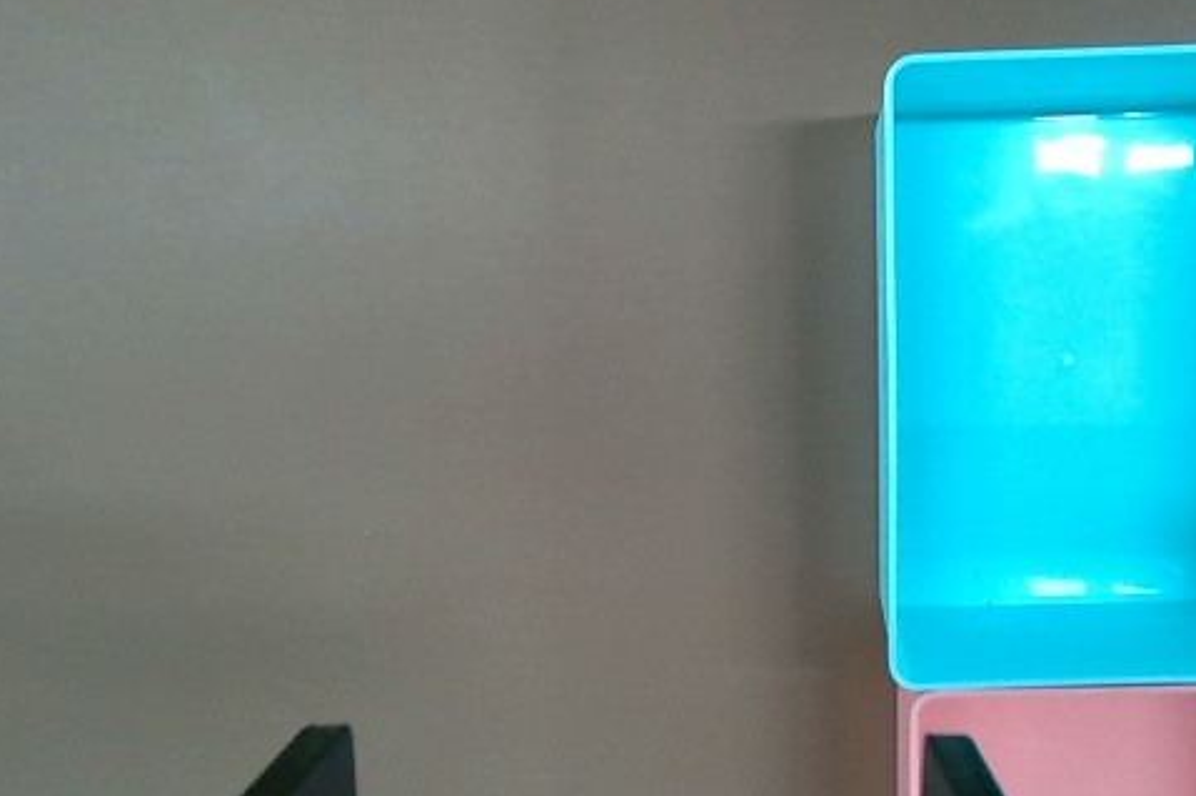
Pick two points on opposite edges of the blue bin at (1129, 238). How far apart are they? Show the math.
Physical span: about 31.8 cm
Edges: (1131, 48), (1138, 681)
Span in pixels = sqrt((1138 - 1131)^2 + (681 - 48)^2) = 633 px
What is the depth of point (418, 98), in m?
0.569
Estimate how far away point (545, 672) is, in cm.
60.6
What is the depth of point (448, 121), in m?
0.570
